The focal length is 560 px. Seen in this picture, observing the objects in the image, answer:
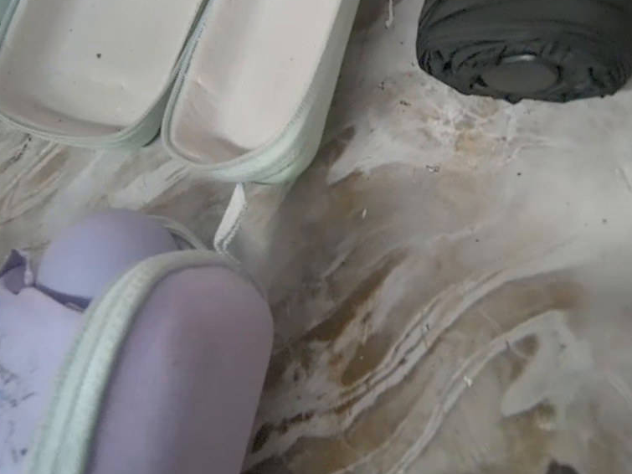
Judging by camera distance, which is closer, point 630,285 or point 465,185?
point 630,285

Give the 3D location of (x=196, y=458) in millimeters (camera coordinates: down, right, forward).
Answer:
(46, -25, 142)

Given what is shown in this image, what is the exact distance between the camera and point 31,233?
11.51 inches

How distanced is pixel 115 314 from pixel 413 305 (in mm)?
84

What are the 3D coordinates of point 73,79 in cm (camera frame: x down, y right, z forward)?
(-6.6, -10.4, 26.9)

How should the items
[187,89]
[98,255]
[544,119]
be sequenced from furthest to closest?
1. [187,89]
2. [98,255]
3. [544,119]

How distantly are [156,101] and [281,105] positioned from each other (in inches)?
2.17

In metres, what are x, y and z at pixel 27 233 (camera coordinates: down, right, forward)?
(-0.004, -0.130, 0.294)

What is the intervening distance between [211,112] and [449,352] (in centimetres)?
13.3

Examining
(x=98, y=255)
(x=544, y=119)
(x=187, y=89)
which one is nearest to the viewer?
(x=544, y=119)

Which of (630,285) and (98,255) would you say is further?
(98,255)

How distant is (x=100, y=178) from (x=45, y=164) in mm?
43

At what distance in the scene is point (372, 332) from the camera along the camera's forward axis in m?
0.18

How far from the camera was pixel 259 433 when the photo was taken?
197 mm

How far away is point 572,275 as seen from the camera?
0.15m

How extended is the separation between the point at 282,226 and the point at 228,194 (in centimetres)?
3.1

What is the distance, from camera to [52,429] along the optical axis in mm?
128

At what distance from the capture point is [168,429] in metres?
0.13

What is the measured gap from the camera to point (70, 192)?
28.5 centimetres

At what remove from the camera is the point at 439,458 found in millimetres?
161

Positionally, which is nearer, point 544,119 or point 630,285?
point 630,285

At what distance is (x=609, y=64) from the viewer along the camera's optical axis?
0.13m

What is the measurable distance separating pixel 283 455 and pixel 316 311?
4.2cm
